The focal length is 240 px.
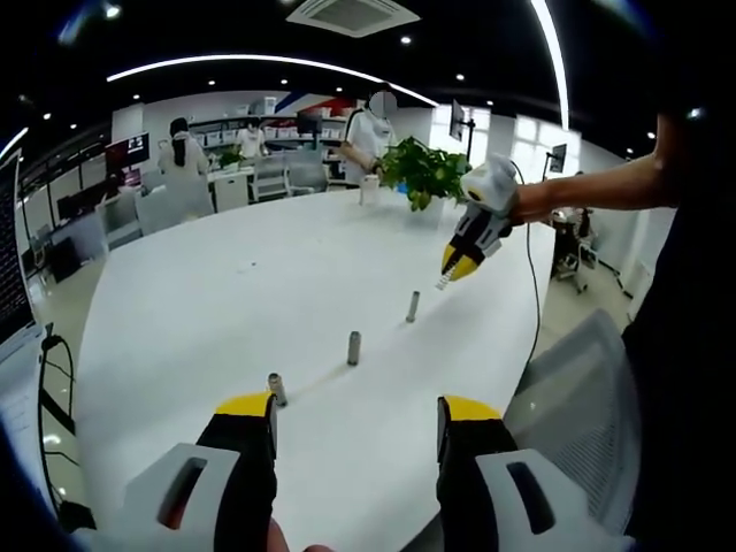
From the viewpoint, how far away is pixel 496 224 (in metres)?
0.311

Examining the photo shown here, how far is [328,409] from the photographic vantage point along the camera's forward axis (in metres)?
0.268

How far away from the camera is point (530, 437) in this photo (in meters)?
0.226

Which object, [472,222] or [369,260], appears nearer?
[472,222]

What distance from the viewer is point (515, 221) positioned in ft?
1.032

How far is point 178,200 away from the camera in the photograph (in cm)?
96.8

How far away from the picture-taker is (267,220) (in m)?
0.851

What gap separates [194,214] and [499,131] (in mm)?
5993

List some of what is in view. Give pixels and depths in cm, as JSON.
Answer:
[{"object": "plant", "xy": [426, 173], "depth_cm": 76.1}]

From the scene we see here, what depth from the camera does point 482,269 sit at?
2.059ft

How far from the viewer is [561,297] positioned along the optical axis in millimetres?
2081

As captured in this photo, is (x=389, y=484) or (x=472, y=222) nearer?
(x=389, y=484)

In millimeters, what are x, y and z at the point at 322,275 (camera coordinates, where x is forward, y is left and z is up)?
(535, 87, 25)

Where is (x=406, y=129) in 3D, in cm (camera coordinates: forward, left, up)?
(542.8, -118.6, 418.8)

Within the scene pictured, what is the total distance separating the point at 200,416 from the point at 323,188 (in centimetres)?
240.6

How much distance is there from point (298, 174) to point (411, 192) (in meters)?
1.776

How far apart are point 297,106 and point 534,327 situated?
656.1 centimetres

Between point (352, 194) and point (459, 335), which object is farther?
point (352, 194)
